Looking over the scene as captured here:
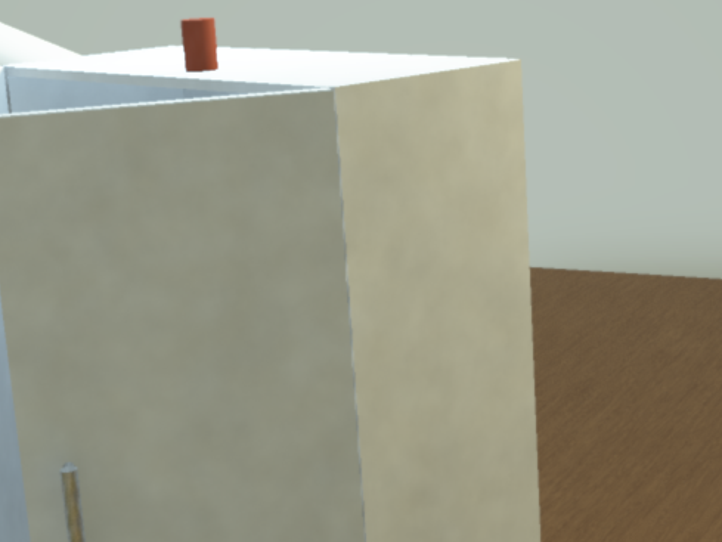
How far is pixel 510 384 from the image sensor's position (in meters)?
1.092

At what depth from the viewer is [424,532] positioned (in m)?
1.051

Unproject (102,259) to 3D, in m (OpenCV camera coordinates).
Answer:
(-0.163, -0.008, 0.920)

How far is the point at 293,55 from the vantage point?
3.970 feet

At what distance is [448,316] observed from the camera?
3.405 ft

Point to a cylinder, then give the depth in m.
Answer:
[200, 45], 1.100 m

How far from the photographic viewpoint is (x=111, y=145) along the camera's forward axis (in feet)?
2.971

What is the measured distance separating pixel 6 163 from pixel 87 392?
0.511 ft

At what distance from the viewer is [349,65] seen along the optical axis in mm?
1087

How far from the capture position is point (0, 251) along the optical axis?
0.905m

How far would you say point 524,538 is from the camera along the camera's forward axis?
44.41 inches

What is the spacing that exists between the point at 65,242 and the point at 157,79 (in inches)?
8.89

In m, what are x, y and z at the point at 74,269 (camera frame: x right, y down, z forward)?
(-0.180, -0.001, 0.917)

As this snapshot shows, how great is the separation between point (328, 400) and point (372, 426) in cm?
4.7
